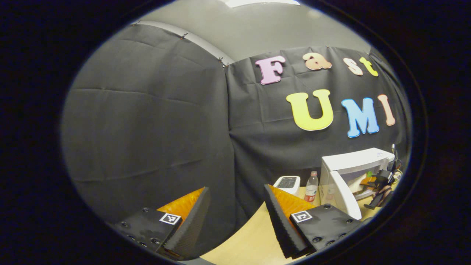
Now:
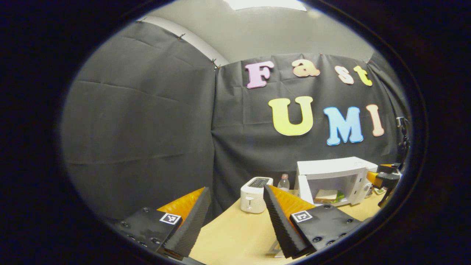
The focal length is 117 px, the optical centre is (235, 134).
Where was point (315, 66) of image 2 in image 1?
[325, 59]
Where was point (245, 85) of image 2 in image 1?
[259, 82]
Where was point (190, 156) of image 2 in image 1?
[210, 160]
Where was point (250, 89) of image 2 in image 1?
[265, 86]
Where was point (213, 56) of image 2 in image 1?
[219, 54]
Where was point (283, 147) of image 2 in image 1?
[305, 143]
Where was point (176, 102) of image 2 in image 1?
[190, 104]
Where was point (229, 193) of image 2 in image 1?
[252, 196]
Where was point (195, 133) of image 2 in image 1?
[213, 135]
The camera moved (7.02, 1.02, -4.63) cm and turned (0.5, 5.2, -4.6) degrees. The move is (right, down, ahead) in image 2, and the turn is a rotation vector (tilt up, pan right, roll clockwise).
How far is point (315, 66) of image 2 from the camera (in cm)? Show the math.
Same point in image 1: (325, 59)
Lens distortion: too large to triangulate
Depth ≈ 71.6 cm
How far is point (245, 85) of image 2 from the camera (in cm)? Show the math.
Same point in image 1: (259, 82)
Lens distortion: too large to triangulate
Depth ≈ 100.3 cm
